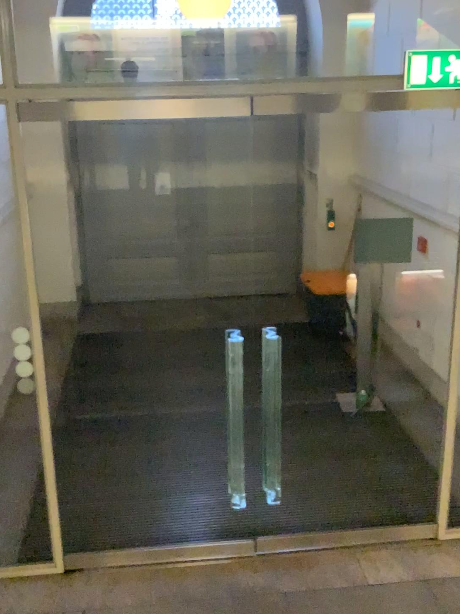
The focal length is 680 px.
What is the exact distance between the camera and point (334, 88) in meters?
3.79

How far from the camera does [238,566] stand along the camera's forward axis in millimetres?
4410

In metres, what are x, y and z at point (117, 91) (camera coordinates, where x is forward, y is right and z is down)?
(3.67, -0.61, -1.17)

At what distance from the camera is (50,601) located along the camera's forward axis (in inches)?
162

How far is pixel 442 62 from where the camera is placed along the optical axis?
372cm

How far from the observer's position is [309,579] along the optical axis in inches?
169

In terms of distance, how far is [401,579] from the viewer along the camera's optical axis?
4.29m

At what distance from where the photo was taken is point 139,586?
4.25 m

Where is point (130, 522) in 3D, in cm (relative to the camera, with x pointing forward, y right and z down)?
(481, -69, 149)

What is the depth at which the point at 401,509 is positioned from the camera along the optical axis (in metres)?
4.93

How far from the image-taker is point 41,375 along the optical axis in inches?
155

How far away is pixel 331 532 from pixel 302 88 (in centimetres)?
292

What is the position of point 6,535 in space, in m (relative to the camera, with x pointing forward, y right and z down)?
(4.61, -1.50, 1.52)
